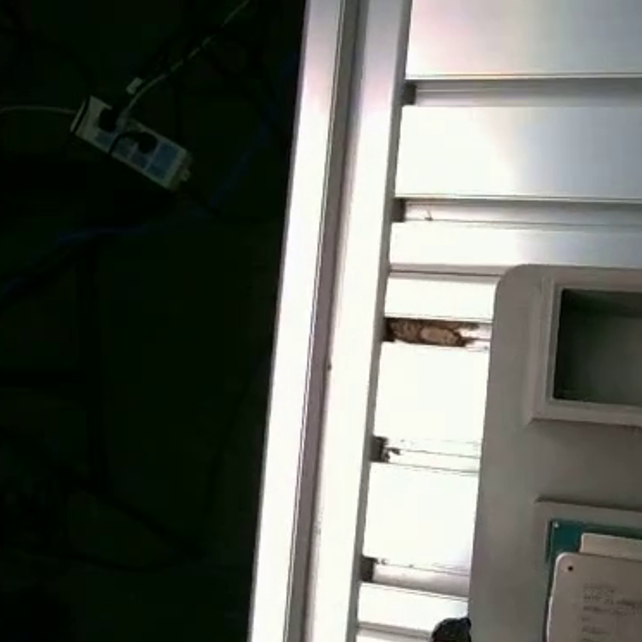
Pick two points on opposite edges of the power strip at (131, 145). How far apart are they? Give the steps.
Actual size ≈ 6.5 cm
Opposite edges: (122, 161), (143, 126)
Size in pixels = sqrt((143 - 122)^2 + (161 - 126)^2) = 41 px
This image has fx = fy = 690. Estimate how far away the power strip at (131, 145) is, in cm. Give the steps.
Distance from the camera = focal length * actual size / size in pixels = 690 * 6.5 / 41 = 109.4 cm
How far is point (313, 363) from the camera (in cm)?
22.4
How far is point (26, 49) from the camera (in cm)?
114.7
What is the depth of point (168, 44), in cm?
107.4
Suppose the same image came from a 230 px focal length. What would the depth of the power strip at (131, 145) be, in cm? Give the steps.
Distance from the camera = focal length * actual size / size in pixels = 230 * 6.5 / 41 = 36.5 cm
